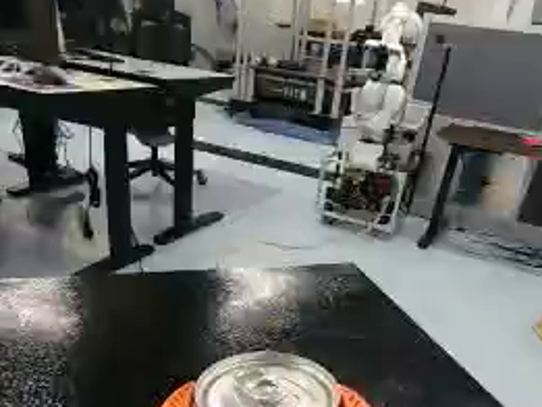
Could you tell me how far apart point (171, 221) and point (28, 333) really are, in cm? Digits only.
249.0
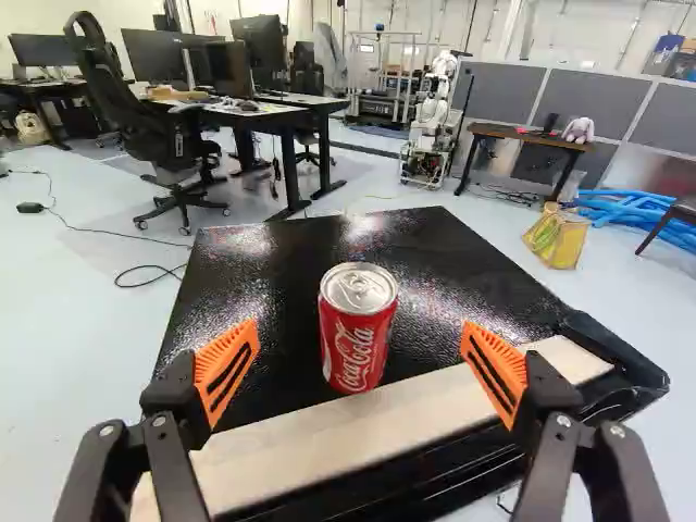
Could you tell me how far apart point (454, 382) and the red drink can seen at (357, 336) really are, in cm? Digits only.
11.9
